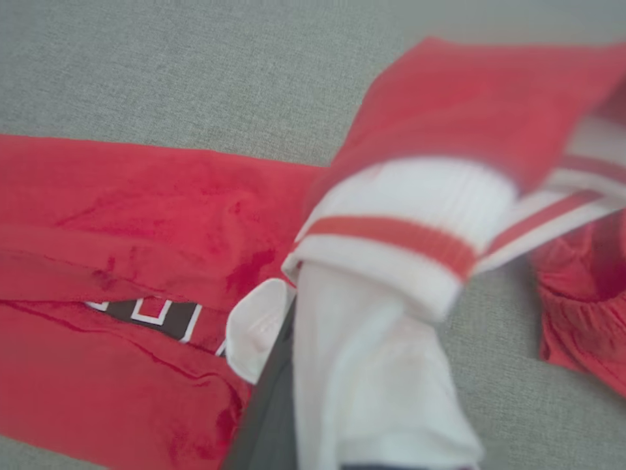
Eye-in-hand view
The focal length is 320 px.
Prompt: What's the camera's distance to pixel (x=610, y=231), in meters? Reply in plain English.
Response: Depth: 0.144 meters.

Prompt: What's the camera's distance to pixel (x=513, y=426), in meters? Reply in plain English.
Response: Depth: 0.148 meters.

Prompt: What's the camera's distance to pixel (x=223, y=185), in meters? Reply in plain English.
Response: Depth: 0.168 meters.

Prompt: What's the camera's distance to pixel (x=349, y=74), in meters? Reply in plain English.
Response: Depth: 0.208 meters.

Prompt: What's the camera's distance to pixel (x=49, y=262), in meters? Reply in plain English.
Response: Depth: 0.147 meters.

Prompt: What's the camera's distance to pixel (x=199, y=100), in meters? Reply in plain English.
Response: Depth: 0.191 meters.

Prompt: what is distance of pixel (x=285, y=140) to the camera
Use meters. Reply in plain English.
Response: The depth is 0.187 meters.

